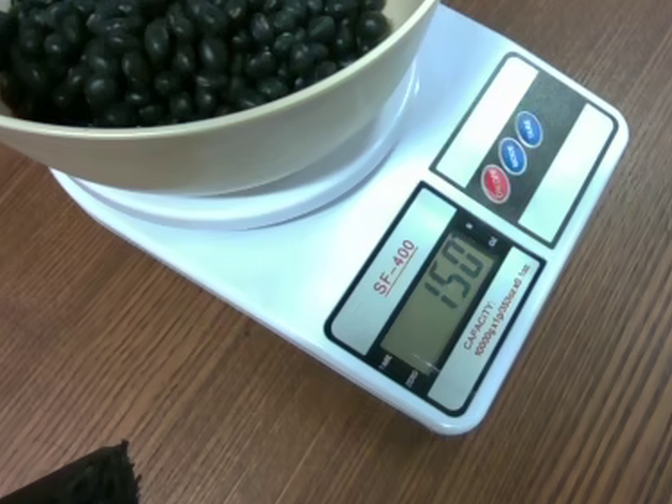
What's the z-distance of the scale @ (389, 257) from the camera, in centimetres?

About 20.8 centimetres.

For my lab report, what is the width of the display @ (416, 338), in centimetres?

Close to 2.0 centimetres.

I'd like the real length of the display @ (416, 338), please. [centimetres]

5.0 centimetres.

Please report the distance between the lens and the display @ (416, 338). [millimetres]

202 millimetres or so.

